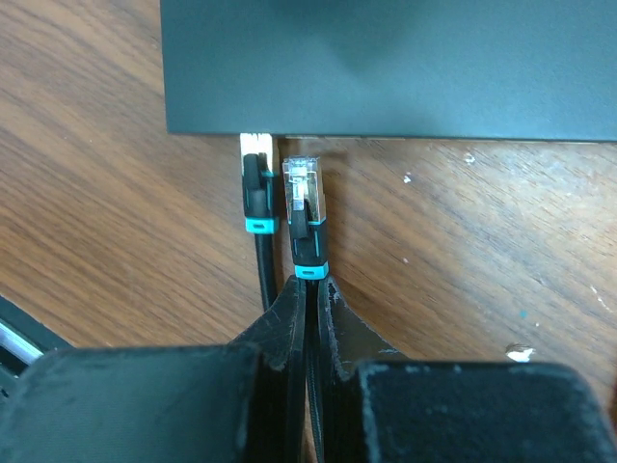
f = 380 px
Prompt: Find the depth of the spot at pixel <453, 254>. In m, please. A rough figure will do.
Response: 0.14 m.

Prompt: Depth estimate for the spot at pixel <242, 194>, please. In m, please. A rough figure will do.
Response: 0.15 m.

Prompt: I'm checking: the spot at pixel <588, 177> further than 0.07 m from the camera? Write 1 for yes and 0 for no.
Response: 1

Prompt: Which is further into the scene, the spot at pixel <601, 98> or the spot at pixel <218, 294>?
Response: The spot at pixel <218, 294>.

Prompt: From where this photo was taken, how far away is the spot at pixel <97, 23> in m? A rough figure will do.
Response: 0.15 m.

